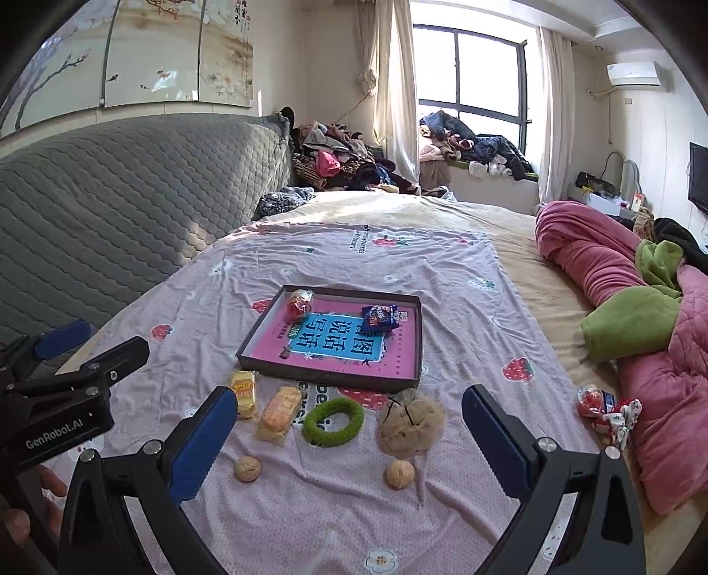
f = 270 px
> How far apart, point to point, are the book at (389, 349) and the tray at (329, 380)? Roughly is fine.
12 cm
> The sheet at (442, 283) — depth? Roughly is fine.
64 cm
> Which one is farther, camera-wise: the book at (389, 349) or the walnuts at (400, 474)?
the book
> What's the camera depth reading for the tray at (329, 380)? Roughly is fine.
41 cm
